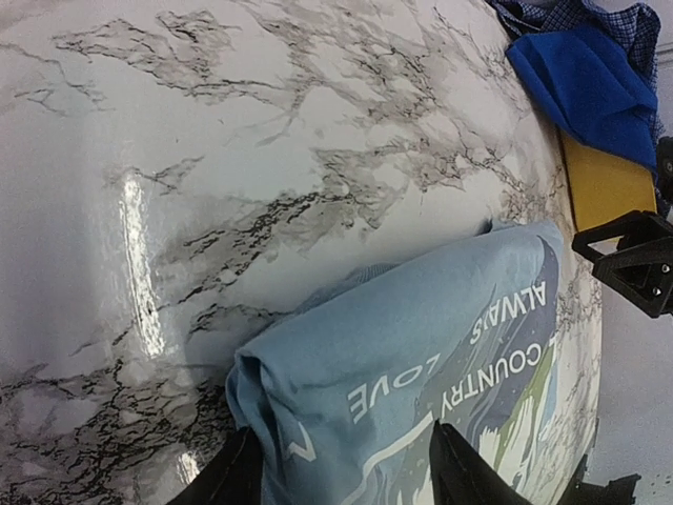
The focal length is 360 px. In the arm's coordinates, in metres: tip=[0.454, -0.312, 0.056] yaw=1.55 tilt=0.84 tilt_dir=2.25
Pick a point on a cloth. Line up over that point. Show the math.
Cloth: at (443, 337)
Spot straight below the gripper: (327, 434)
Gap right in the image ≈ 0.053 m
Gap up in the image ≈ 0.025 m
Image right, in the arm's axes = (cos(yaw), sin(yaw)) = (cos(1.55), sin(1.55)) = (0.021, 1.000)
Image up, in the arm's axes = (-sin(yaw), cos(yaw)) = (-1.000, 0.021)
Move = gap right × image right + gap up × image up = 0.053 × (0.021, 1.000) + 0.025 × (-1.000, 0.021) = (-0.024, 0.054) m
New position = tip + move = (0.454, -0.312) + (-0.024, 0.054) = (0.430, -0.258) m
Length of the move = √((-0.024)² + 0.054²) = 0.059 m
Already lined up (within 0.02 m)? 0.059 ≥ 0.02, so no
